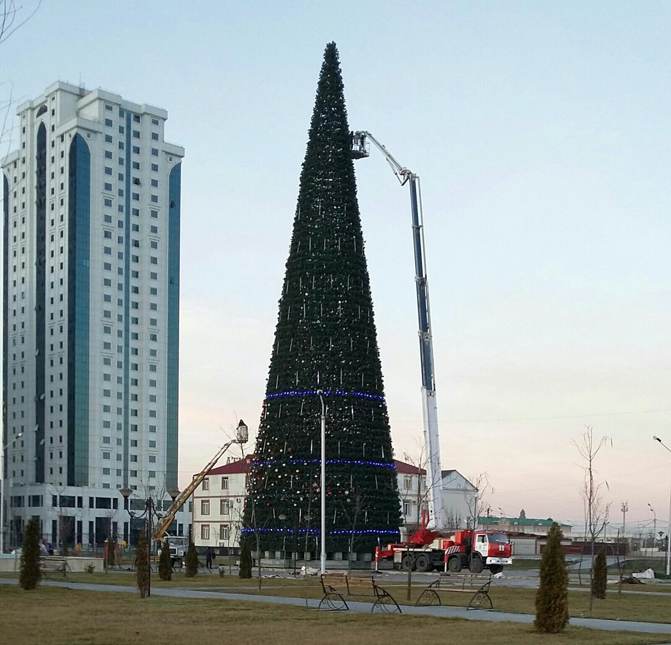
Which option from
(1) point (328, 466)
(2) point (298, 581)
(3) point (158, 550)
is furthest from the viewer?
(3) point (158, 550)

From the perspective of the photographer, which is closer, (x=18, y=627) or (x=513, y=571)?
(x=18, y=627)

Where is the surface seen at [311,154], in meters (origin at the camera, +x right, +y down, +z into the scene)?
(-1.40, -9.60, 58.91)

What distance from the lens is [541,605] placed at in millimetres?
19484

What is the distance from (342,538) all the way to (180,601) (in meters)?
28.0

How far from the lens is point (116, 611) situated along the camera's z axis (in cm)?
2273

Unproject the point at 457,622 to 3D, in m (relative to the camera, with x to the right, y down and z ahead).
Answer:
(2.57, 6.32, 21.67)

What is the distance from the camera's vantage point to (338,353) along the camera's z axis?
5553 cm

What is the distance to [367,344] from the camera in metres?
56.6

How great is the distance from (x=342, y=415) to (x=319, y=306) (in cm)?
613

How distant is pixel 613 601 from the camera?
3133 cm

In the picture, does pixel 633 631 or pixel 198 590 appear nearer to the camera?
pixel 633 631

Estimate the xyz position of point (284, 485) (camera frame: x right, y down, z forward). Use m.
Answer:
(-2.70, 8.67, 54.72)

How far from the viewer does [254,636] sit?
58.9ft

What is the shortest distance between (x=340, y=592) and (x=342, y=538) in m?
24.7

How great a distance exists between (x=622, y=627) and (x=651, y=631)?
94 centimetres

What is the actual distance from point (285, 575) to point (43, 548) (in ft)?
67.2

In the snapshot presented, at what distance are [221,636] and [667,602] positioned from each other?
18.1 metres

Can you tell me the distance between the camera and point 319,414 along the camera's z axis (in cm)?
5453

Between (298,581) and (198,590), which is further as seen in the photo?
(298,581)

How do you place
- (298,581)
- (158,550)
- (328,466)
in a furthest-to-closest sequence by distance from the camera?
(158,550)
(328,466)
(298,581)

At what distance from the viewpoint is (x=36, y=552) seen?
102 feet

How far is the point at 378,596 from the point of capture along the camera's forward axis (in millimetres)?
24984
